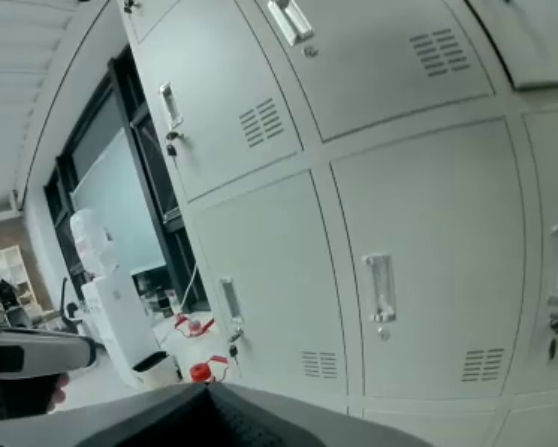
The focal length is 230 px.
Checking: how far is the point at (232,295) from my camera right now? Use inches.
17.9 inches
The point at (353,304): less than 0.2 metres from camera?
no
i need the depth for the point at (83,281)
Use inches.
95.4 inches
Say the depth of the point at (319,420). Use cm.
6.2 centimetres
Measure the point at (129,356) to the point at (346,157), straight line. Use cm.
157.3 centimetres
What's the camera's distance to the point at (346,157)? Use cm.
34.6 centimetres
